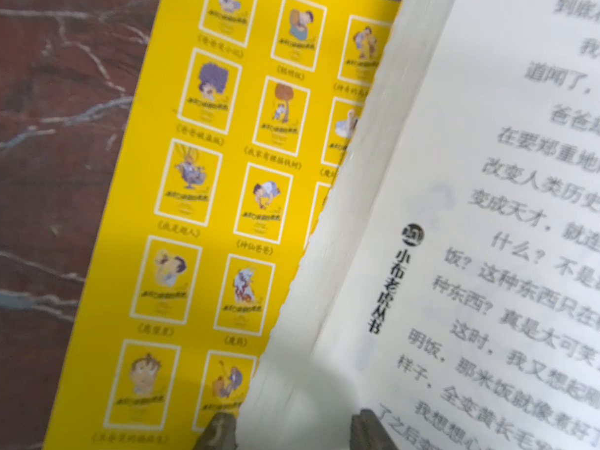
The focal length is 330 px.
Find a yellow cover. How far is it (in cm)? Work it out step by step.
Location: (178, 198)
Edge pixels: (100, 230), (289, 282)
Size in the image = sqrt((289 - 100)^2 + (282 - 230)^2) = 196 px
Physical size ≈ 5.6 cm
Distance = focal length * physical size / size in the image = 330 * 5.6 / 196 = 9.4 cm
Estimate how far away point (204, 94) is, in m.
0.101
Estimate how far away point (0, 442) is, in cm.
8.1
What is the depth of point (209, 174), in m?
0.099
